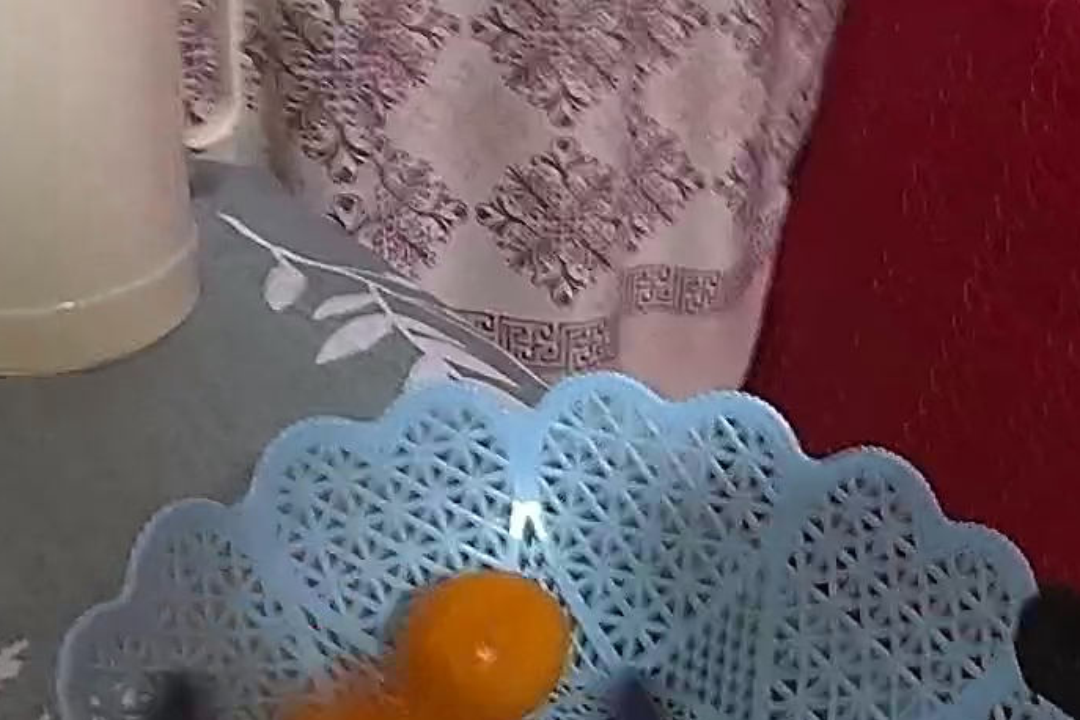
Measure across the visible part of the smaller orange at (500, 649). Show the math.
True size ≈ 4.0 cm
Endpoints: (408, 608), (563, 677)
Size in the image = √((563 - 408)² + (677 - 608)²) = 170 px
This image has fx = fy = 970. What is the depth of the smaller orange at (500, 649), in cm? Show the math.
Distance = focal length × true size / size in the image = 970 × 4.0 / 170 = 22.8 cm
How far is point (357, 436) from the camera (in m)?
0.245
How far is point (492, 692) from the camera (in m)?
0.212
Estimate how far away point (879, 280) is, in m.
0.933
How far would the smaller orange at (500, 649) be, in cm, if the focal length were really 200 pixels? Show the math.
Distance = focal length × true size / size in the image = 200 × 4.0 / 170 = 4.7 cm
